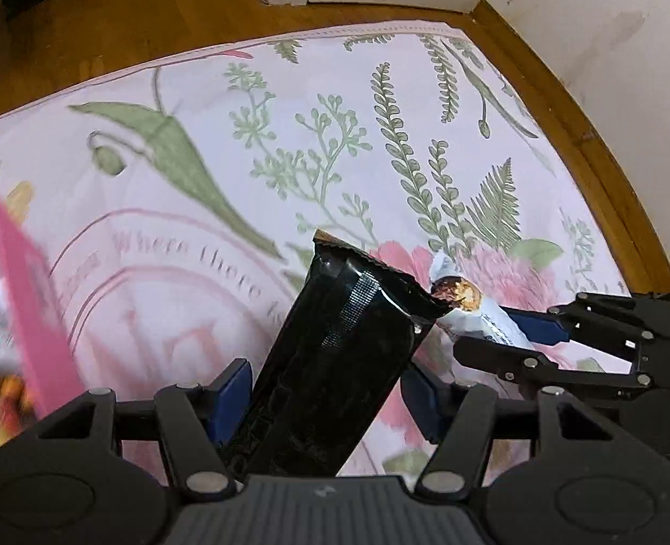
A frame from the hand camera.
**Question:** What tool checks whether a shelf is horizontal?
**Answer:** A spirit level

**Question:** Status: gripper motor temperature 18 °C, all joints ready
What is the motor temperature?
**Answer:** The motor temperature is 18 °C.

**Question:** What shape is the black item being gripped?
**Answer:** It is roughly rectangular.

**Question:** Next, the distance between the pink box near [32, 294] and the black snack packet near [340, 347]. Give it in centimeters.
**Answer:** About 18.6 centimeters.

**Question:** 200 centimeters — is the spot at pixel [602, 136] closer than that to the camera? (Y/N)
**Answer:** Y

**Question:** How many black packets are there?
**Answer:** Just one

**Question:** Distance of the floral bedspread near [221, 166] from the lens? Give it in centimeters.
**Answer:** About 32.3 centimeters.

**Question:** i need the depth for the pink box near [32, 294]
Give it in centimeters.
**Answer:** Roughly 18.7 centimeters.

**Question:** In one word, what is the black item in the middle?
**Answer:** Packet

